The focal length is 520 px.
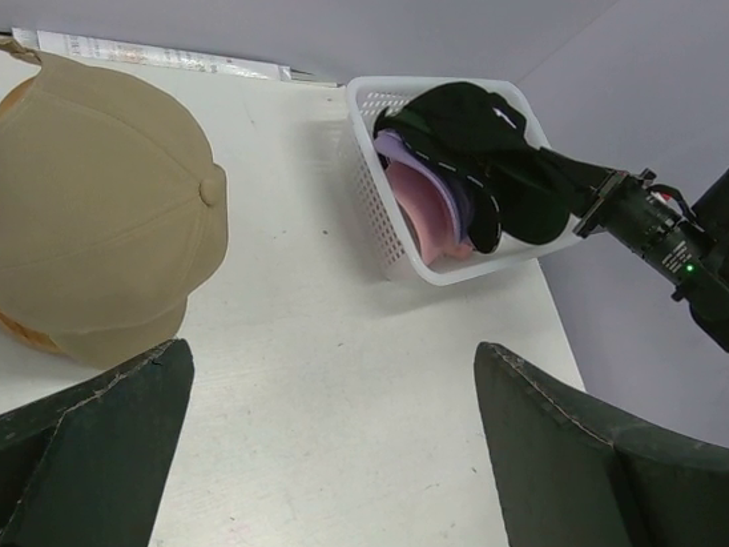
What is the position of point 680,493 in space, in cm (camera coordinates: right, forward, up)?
(3.5, 5.8, -2.5)

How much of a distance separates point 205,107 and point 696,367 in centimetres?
74.4

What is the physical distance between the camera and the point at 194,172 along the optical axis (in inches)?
12.89

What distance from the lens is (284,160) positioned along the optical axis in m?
0.656

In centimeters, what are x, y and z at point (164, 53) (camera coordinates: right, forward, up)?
(-24.0, 62.7, 26.3)

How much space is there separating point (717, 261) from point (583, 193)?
0.479 ft

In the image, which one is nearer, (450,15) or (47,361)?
(47,361)

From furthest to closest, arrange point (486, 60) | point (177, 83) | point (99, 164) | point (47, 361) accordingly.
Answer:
point (486, 60), point (177, 83), point (47, 361), point (99, 164)

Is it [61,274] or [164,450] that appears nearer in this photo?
[164,450]

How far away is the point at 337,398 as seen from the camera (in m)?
0.578

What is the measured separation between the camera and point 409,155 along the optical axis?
1.986ft

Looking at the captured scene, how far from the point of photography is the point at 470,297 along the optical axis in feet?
2.455

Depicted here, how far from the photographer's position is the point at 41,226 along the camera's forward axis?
0.287 meters

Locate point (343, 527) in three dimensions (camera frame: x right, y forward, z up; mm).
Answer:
(-21, 529, -264)

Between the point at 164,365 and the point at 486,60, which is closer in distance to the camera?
the point at 164,365

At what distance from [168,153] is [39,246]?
0.298 ft

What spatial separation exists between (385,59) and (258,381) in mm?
511

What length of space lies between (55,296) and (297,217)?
0.358 meters

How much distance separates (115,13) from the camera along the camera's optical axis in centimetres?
56.5

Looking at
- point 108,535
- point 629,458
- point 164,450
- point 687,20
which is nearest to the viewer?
point 629,458

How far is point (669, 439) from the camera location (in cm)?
8.1

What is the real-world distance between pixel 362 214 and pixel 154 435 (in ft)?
1.821

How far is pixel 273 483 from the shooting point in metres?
0.506
